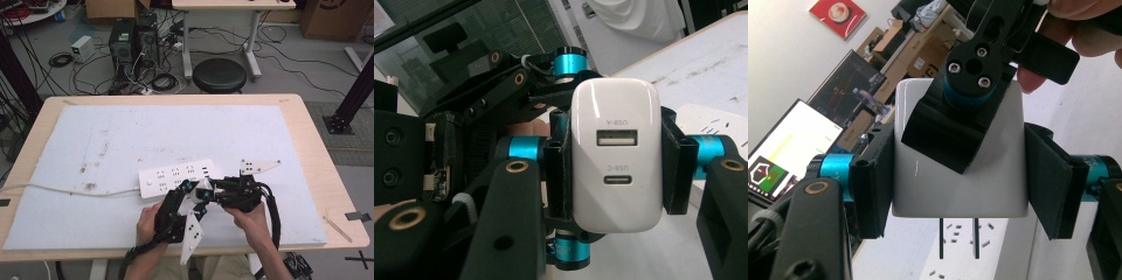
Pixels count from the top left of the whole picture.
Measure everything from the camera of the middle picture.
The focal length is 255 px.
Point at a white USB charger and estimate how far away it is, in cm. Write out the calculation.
Position in the image: (615, 169)
Opposite edges: (615, 78), (618, 232)
Size in pixels = √((618 - 615)² + (232 - 78)²) = 154 px
Physical size ≈ 5.7 cm
Depth = focal length × physical size / size in pixels = 255 × 5.7 / 154 = 9.4 cm
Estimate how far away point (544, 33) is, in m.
1.82
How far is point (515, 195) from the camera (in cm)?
6.5
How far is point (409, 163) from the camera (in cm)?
13.0
